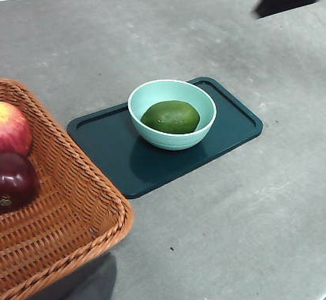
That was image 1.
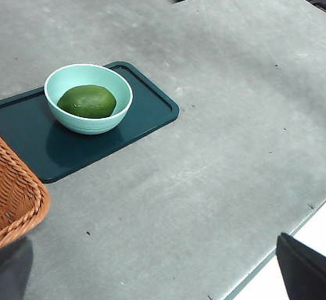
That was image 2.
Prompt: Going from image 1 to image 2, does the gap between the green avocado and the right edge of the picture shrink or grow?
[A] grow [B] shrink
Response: [A] grow

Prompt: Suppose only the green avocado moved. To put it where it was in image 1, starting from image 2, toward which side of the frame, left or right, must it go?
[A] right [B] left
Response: [A] right

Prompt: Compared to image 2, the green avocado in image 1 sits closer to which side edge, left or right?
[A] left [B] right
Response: [B] right

